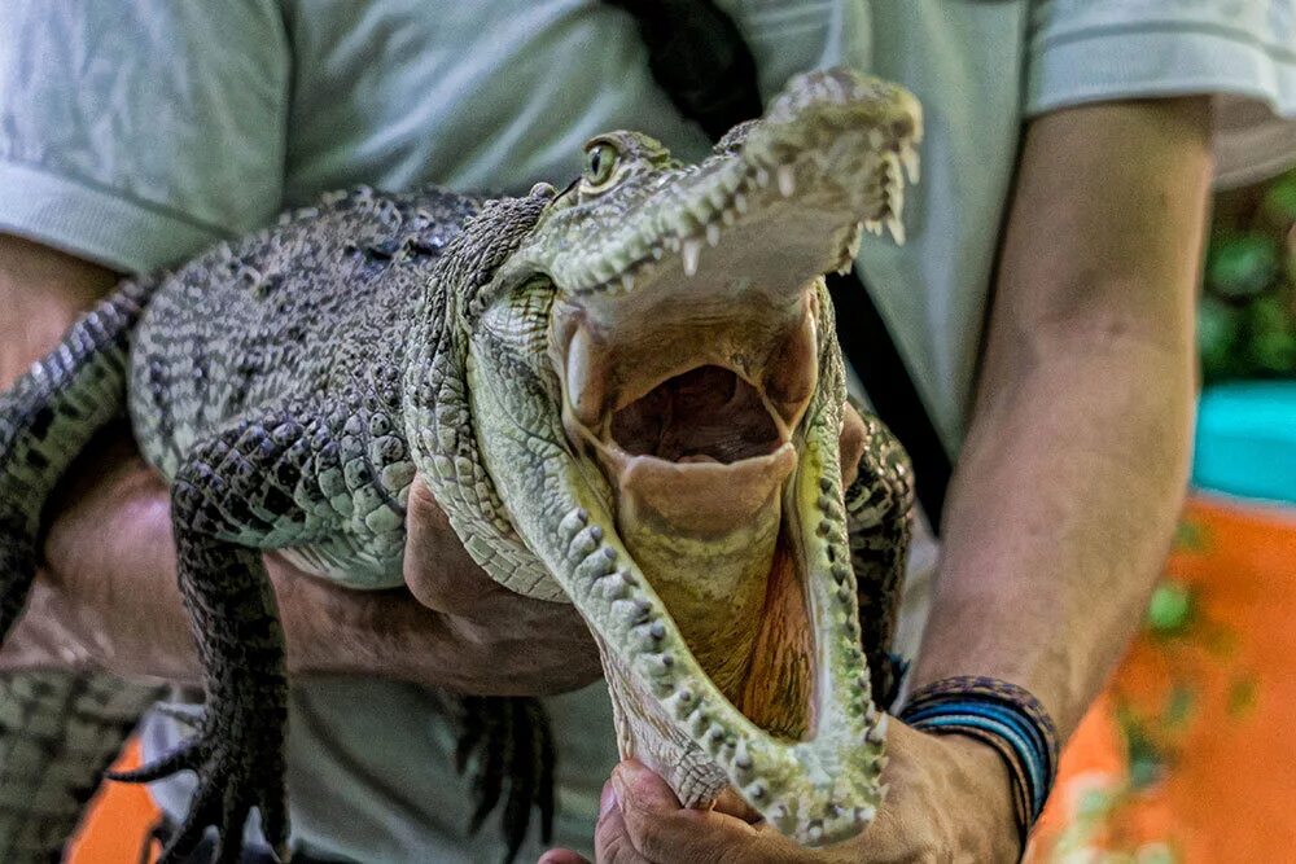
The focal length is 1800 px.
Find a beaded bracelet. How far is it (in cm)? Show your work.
Location: (997, 731)
Opposite edges: (935, 682), (1053, 783)
Span in the image = √((1053 − 935)² + (783 − 682)²) = 155 px
Physical span ≈ 7.0 cm
Distance = focal length × physical span ÷ span in the image = 1800 × 7.0 ÷ 155 = 81.3 cm
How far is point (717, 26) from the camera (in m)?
0.878
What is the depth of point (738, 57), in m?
0.875
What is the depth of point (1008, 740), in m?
0.804
